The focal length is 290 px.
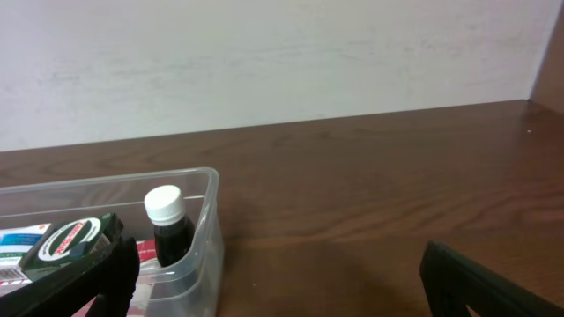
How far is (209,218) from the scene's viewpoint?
235 millimetres

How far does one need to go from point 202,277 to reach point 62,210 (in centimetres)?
20.2

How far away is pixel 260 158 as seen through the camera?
19.71 inches

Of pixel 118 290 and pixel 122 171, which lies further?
pixel 122 171

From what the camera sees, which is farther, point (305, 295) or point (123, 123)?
point (123, 123)

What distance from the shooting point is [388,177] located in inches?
16.43

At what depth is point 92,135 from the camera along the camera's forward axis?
24.39 inches

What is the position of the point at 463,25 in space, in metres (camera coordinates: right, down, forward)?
(0.347, -0.250, 0.535)

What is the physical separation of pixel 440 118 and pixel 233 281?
0.508 m

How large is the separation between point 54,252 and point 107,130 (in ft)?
1.354

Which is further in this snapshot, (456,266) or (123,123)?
(123,123)

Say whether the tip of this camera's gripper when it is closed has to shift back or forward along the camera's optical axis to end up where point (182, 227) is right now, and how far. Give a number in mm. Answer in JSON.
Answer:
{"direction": "forward", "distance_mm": 137}

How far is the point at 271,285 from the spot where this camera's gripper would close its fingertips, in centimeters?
20.7

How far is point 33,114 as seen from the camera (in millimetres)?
591

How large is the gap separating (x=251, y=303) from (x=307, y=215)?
13.2 cm

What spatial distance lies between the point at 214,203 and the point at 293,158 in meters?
0.251

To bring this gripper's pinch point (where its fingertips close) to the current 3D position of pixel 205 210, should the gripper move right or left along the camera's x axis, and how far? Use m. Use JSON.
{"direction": "left", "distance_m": 0.062}

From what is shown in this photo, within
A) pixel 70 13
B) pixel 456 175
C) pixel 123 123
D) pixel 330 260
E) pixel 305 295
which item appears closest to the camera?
pixel 305 295

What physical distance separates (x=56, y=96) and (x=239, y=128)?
371mm

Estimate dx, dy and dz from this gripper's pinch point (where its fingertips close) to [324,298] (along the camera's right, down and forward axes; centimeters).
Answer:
(4.2, 9.6, 16.9)

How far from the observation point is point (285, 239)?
1.087 feet

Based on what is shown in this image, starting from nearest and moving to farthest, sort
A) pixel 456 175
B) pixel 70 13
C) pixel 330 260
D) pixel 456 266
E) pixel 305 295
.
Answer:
pixel 456 266, pixel 305 295, pixel 330 260, pixel 456 175, pixel 70 13

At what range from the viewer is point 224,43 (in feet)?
1.755

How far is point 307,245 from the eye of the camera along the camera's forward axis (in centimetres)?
32.0

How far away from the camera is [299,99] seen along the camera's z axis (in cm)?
59.7

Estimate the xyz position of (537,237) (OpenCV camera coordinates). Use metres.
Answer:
(0.273, 0.085, 0.301)

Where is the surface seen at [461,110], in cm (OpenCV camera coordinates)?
(38.2, -9.8, 59.6)
